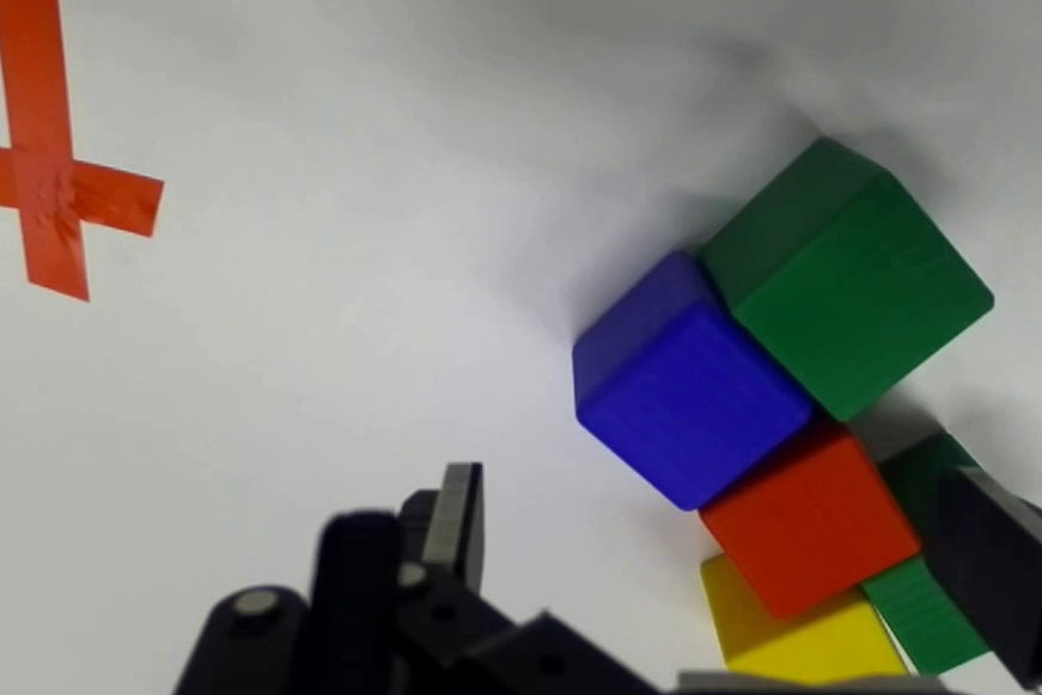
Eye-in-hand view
Input: Would a gripper moving from the green cube at (860, 292) to the blue cube at (698, 401) need to go rightward in the frame?
A) yes
B) no
Output: B)
Input: A curtain drawn across the picture starting from the right side would cover which first, the blue cube at (698, 401) or the green cube at (860, 292)?
A) the blue cube
B) the green cube
Output: B)
Input: Which side edge of the frame is the yellow cube at (818, 645) farthest from: left or right?
A) right
B) left
Output: B)
